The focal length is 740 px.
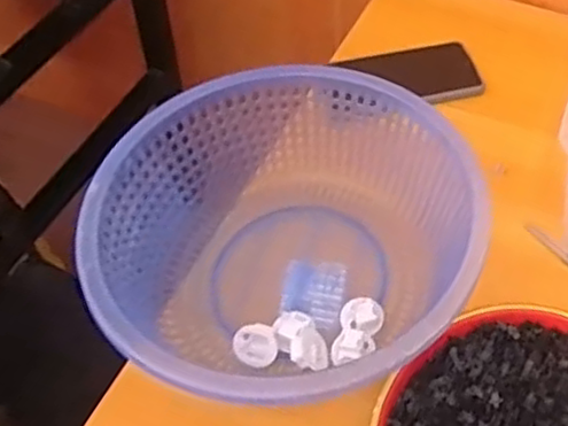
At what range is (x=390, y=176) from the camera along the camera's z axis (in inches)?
24.55

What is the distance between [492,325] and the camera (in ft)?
1.810

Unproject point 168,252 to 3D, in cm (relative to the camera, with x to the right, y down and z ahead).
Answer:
(-8.7, 2.8, 62.6)

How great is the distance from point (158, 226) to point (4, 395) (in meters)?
0.510

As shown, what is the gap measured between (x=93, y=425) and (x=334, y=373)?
0.198m

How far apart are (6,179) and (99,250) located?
0.966 meters

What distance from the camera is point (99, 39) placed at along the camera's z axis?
4.481 feet

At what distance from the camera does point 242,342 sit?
0.569m

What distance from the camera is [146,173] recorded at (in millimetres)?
601

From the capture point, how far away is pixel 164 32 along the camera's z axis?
104.4 centimetres

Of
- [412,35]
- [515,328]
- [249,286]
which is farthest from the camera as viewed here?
[412,35]

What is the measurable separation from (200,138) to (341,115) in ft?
0.388

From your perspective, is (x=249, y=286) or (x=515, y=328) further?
(x=249, y=286)

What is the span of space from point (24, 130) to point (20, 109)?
0.038 m

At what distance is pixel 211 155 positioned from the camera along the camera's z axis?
642mm

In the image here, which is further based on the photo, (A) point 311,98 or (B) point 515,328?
(A) point 311,98

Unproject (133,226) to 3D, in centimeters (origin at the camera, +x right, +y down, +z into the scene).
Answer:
(-10.7, 0.7, 59.0)

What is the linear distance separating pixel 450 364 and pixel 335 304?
10.9 cm

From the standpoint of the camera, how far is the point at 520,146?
0.700m

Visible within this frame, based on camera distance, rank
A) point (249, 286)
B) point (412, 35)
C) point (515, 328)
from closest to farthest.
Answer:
point (515, 328) → point (249, 286) → point (412, 35)

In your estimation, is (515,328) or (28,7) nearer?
(515,328)

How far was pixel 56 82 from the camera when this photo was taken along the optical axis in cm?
137.7

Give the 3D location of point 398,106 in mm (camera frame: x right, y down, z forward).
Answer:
(95, -88, 597)
